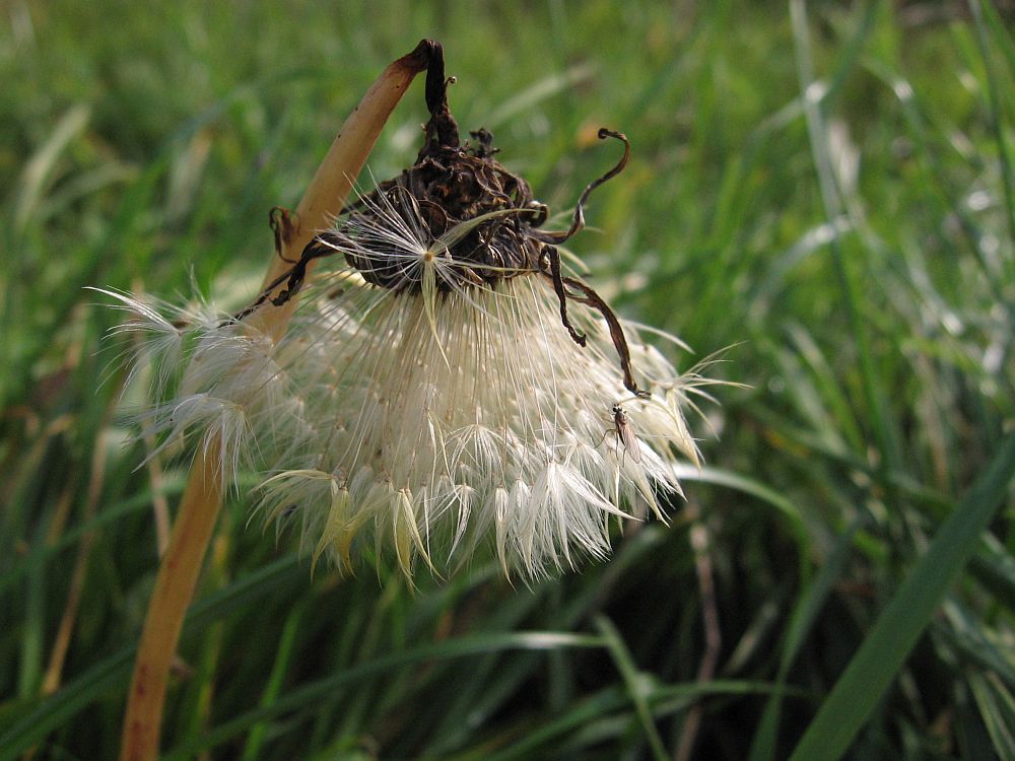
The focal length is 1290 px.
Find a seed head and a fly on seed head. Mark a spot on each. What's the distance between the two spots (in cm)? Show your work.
Seed head: pixel (438, 379), depth ≈ 8.1 cm
Fly on seed head: pixel (624, 432), depth ≈ 8.2 cm
Offset in the image plane ≈ 1.2 cm
Depth offset = 8.2 - 8.1 = 0.1 cm
Straight-line distance = √(offset in the image plane² + depth offset²) = √(1.2² + 0.1²) = 1.2 cm
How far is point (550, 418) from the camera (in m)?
0.086
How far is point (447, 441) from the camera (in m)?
0.080
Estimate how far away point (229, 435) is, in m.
0.079
